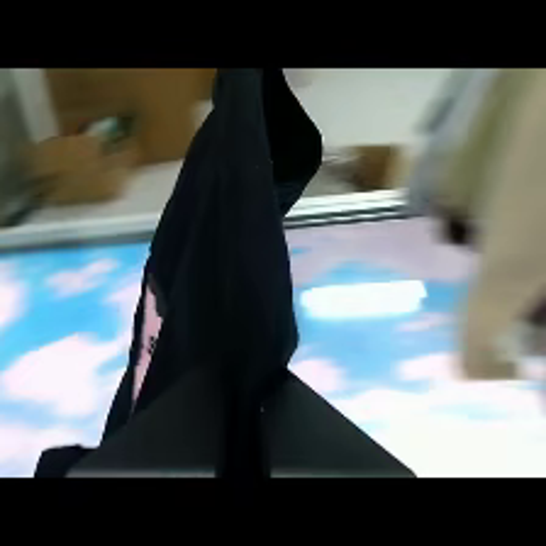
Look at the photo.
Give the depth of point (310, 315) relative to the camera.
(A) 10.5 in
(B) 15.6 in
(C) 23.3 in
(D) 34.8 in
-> D
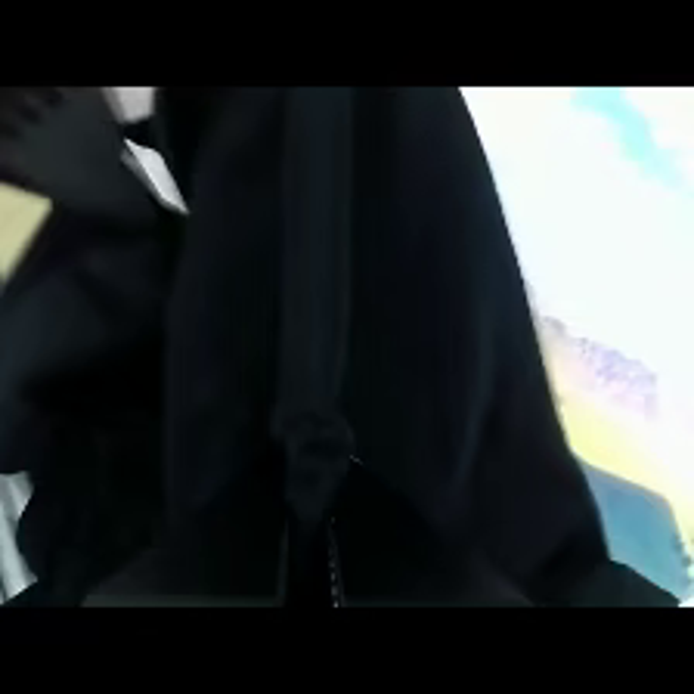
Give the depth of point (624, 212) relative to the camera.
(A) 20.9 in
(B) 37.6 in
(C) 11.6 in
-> A
